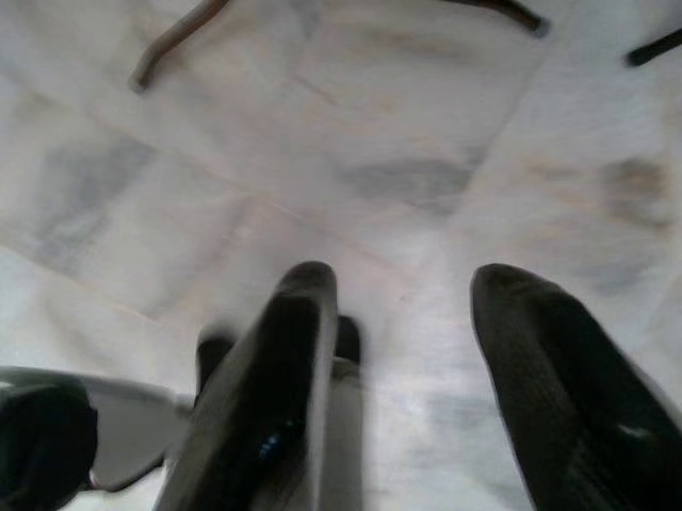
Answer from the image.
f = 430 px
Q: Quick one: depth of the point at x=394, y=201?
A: 647 mm or so.
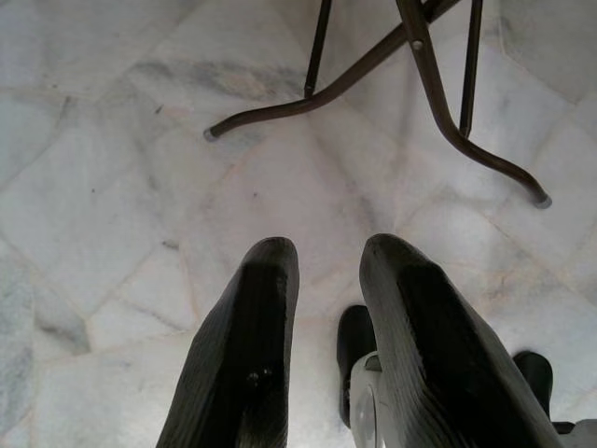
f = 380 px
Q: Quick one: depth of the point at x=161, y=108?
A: 787 mm or so.
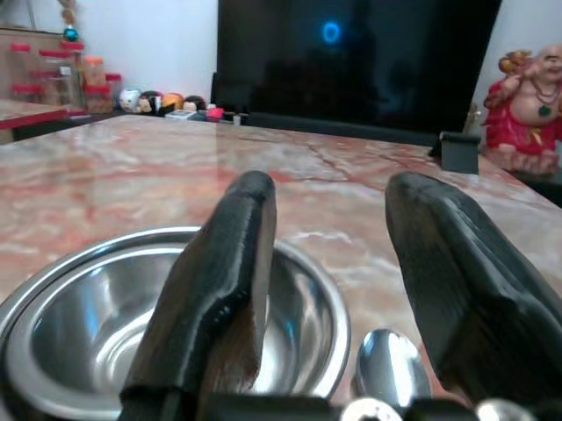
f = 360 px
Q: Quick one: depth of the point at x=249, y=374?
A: 76 mm or so.
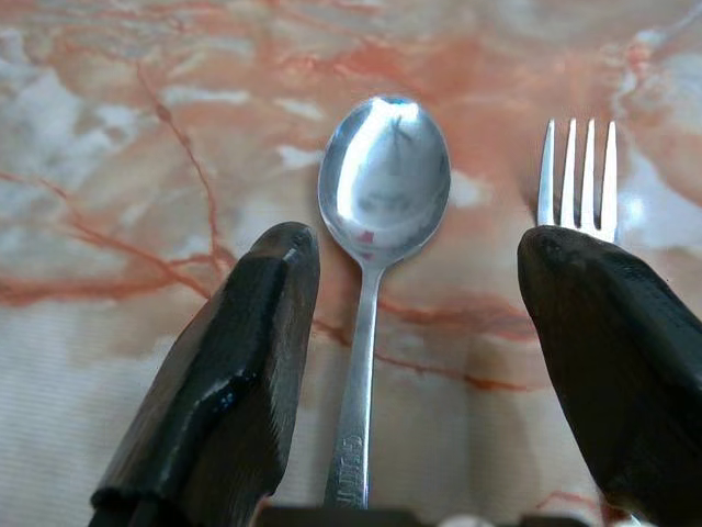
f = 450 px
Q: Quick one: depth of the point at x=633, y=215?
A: 136 mm or so.
